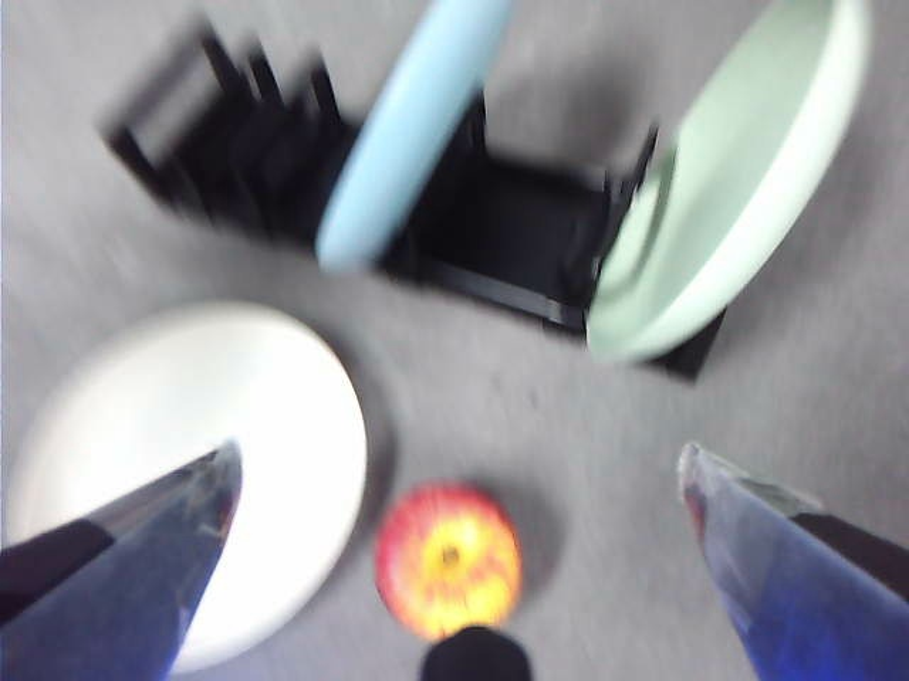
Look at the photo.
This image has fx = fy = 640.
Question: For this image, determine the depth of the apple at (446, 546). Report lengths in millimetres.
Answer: About 291 millimetres.

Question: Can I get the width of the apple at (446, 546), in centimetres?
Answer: Just about 6.5 centimetres.

